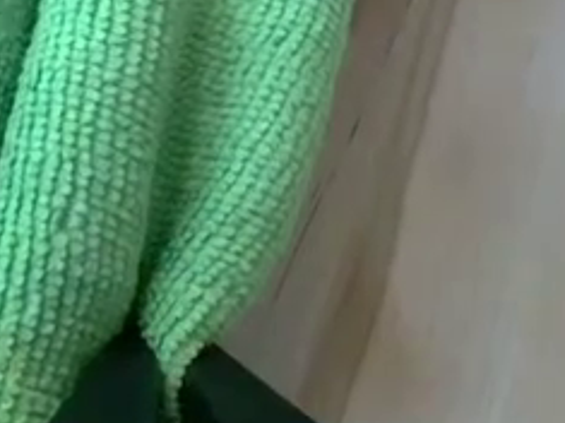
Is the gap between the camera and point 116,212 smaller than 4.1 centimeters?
No.
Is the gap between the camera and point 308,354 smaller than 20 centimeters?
Yes.
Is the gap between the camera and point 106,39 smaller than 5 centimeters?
No.
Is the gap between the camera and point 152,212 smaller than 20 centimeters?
Yes.
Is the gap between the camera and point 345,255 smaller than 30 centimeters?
Yes.
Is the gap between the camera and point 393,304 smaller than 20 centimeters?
Yes.
